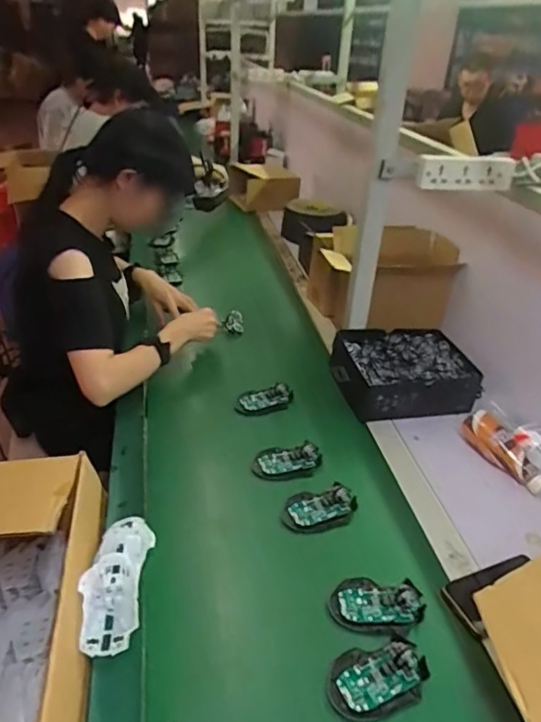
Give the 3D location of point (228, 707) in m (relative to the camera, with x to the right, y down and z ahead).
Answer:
(-0.047, 0.394, 0.607)

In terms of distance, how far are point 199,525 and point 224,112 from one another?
2.188m

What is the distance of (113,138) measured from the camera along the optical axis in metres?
1.004

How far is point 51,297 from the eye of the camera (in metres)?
1.109

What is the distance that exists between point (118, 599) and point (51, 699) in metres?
0.131

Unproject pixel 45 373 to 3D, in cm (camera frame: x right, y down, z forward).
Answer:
(-53.1, 3.0, 126.4)

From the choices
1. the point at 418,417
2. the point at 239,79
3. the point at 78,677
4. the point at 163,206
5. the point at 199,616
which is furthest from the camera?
the point at 239,79

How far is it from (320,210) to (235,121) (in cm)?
83.2

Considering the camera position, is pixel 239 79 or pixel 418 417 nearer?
pixel 418 417

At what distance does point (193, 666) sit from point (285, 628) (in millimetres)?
119

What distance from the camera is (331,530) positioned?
773 millimetres

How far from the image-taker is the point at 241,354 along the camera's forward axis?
1.335 metres

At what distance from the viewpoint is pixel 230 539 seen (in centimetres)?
75.8

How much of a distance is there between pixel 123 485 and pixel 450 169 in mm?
735

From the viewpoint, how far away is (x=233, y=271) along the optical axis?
154.2 centimetres

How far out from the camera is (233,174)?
198.7 cm

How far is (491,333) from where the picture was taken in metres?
1.146

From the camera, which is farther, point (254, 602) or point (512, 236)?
point (512, 236)

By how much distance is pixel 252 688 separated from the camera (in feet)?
2.043

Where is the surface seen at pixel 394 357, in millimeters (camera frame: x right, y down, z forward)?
(243, -7, 1050)

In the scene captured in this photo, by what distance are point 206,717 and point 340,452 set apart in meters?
0.451

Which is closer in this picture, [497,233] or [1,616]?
[1,616]

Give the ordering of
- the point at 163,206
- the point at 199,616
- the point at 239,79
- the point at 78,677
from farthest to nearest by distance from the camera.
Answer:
the point at 239,79
the point at 163,206
the point at 199,616
the point at 78,677
